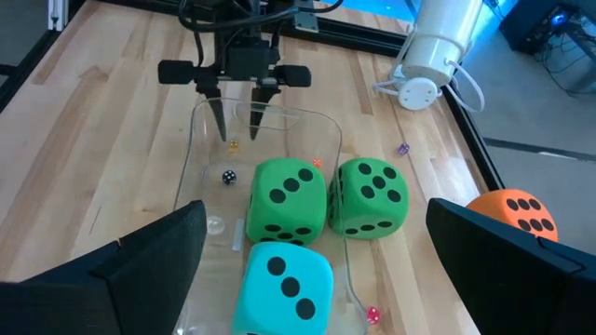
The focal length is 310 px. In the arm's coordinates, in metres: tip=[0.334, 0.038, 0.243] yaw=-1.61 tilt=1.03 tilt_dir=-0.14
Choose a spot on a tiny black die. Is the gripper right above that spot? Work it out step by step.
Tiny black die: pixel (228, 177)
Spot straight below the gripper: (271, 320)
Gap right in the picture: about -0.058 m
Gap up in the picture: about 0.177 m
Picture right, in the arm's axes = (cos(yaw), sin(yaw)) = (cos(-1.61), sin(-1.61)) = (-0.039, -0.999)
Picture up, in the arm's axes = (-sin(yaw), cos(yaw)) = (0.999, -0.039)
Move = gap right * picture right + gap up * picture up = -0.058 * (-0.039, -0.999) + 0.177 * (0.999, -0.039) = (0.179, 0.051) m
Goal = tip + move = (0.334, 0.038) + (0.179, 0.051) = (0.513, 0.089) m
Distance to move = sqrt(0.179^2 + 0.051^2) = 0.186 m
Lined up (within 0.02 m)? 0.186 >= 0.02, so no
